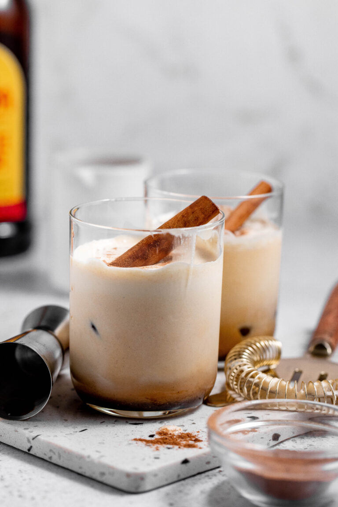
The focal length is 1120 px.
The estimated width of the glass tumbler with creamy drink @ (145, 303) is 76 millimetres.
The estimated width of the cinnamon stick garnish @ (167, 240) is 12 millimetres.
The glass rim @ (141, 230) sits 552 millimetres from the camera.
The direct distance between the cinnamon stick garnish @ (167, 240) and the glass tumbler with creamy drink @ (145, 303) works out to 34 millimetres.
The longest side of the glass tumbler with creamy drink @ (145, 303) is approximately 111 millimetres.
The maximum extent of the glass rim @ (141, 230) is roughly 80 millimetres.
